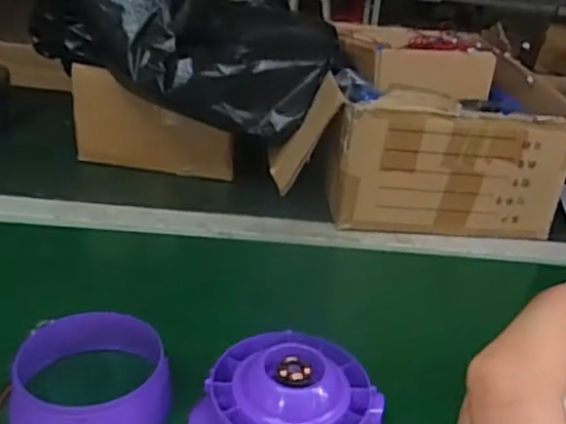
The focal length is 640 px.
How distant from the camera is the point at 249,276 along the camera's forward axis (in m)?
0.811

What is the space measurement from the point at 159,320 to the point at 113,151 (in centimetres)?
24.0

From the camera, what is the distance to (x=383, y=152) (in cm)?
75.8

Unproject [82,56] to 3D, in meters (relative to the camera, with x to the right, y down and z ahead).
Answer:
(-0.259, -0.201, 0.848)

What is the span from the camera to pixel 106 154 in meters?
0.894

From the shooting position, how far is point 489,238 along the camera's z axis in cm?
82.3

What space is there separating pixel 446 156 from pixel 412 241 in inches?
4.66

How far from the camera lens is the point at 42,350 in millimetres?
519

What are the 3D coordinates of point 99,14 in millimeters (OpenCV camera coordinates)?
(-213, -229, 759)

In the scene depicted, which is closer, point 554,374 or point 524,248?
point 554,374

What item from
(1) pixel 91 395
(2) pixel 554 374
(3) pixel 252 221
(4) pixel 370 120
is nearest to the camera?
(2) pixel 554 374

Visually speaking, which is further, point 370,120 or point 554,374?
point 370,120

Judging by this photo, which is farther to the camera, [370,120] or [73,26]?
[73,26]

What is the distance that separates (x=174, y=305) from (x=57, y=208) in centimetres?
18.8

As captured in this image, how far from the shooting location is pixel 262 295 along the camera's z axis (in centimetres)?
80.8

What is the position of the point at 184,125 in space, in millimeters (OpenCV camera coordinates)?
(-133, -117, 879)

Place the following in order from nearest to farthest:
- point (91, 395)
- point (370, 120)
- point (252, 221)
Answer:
point (91, 395), point (370, 120), point (252, 221)

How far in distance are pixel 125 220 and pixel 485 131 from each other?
444mm

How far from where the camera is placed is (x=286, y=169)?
0.791 meters

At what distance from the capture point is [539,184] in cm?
79.4

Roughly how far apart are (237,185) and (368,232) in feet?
0.661

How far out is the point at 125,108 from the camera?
34.13 inches

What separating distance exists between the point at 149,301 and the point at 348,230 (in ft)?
0.898
